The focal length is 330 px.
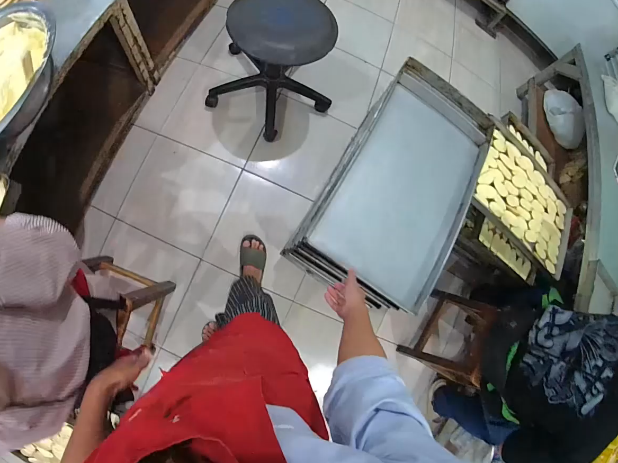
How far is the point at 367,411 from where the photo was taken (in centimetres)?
28.1

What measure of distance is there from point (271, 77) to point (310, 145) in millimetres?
342

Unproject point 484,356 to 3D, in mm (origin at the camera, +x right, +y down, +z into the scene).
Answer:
(557, 366, 840)

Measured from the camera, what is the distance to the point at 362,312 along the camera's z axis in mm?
592

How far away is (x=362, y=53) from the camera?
1.495 meters

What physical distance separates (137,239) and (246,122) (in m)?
0.671

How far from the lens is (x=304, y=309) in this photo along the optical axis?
129.3 centimetres

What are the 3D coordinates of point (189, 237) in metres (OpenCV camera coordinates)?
(-0.462, 0.022, 1.214)

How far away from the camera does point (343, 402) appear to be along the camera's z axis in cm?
32.8

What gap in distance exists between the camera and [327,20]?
943mm

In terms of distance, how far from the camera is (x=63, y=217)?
1.050 m

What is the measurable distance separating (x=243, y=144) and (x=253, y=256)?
1.533 feet

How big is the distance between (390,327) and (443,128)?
0.863m

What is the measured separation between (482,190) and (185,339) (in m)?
1.235

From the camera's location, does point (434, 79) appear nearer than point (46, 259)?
No

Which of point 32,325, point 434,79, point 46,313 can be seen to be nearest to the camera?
point 32,325

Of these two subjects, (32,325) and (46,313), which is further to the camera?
(46,313)

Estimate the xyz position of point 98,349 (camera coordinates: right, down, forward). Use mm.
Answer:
(-407, 243, 519)

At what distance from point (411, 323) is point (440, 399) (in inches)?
16.02

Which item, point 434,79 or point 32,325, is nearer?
point 32,325

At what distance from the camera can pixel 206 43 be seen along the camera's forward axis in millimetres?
1307

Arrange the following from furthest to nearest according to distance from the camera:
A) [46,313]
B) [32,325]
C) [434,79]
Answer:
[434,79], [46,313], [32,325]

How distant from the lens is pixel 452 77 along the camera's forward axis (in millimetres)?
1566
